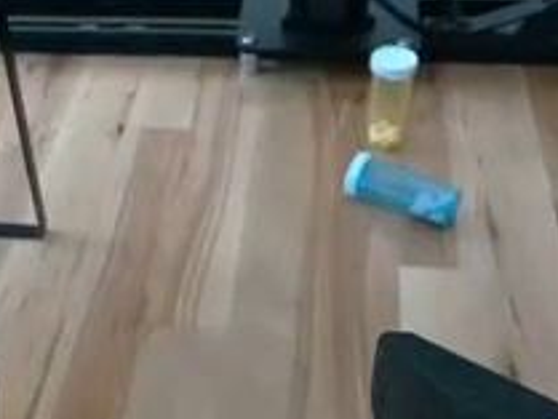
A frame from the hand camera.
how far is it the spot at pixel (x=222, y=12) to the spot at pixel (x=233, y=268)
Answer in inches. Round it. Write numbers in words. Answer: ten inches
Which of these two is further from the camera: the spot at pixel (x=468, y=161), the spot at pixel (x=172, y=25)? Answer: the spot at pixel (x=172, y=25)
distance from camera to the spot at pixel (x=158, y=294), in inches? Round it. Write numbers in words. Answer: nineteen inches
I want to know how far the spot at pixel (x=233, y=268) is from the camera. Answer in inches. Round it. Write numbers in words. Answer: nineteen inches
Which is closer: the spot at pixel (x=52, y=241), the spot at pixel (x=222, y=12)? Answer: the spot at pixel (x=52, y=241)
What's the camera depth reading for the spot at pixel (x=73, y=217), in inches? Round it. Write numbers in words. Answer: twenty inches
